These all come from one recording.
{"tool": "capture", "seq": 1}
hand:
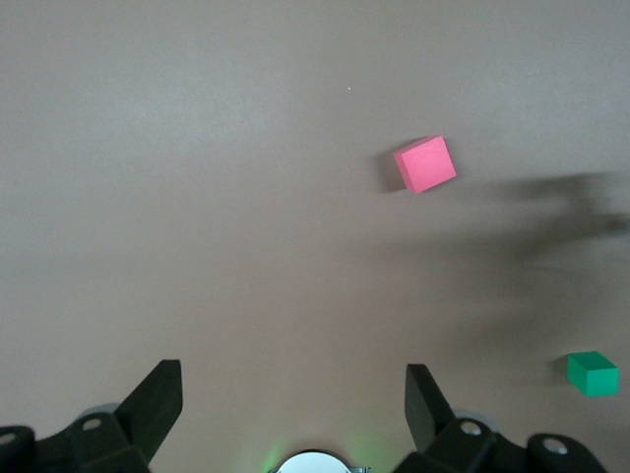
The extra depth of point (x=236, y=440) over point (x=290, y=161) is 5.1 in.
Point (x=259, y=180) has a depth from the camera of 23.0 in.
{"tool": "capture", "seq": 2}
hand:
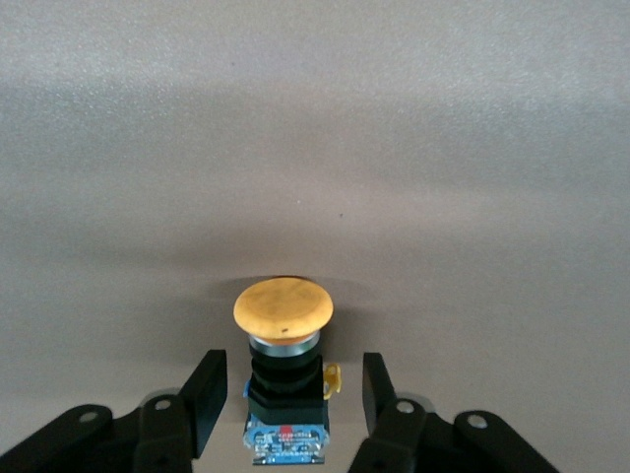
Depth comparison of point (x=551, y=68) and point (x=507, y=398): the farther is point (x=507, y=398).
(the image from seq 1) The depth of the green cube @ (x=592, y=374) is 23.6 in.
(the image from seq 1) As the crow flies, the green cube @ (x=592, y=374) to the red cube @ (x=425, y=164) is 17.2 in.
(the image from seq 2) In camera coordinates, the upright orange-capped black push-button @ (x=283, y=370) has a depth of 6.1 in.
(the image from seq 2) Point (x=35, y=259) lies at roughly 6.4 in from the camera.
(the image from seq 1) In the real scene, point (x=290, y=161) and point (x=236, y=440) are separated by 20.5 in, point to point.
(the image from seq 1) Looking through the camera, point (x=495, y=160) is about 22.5 in away.
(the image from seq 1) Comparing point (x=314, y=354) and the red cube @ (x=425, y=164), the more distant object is point (x=314, y=354).
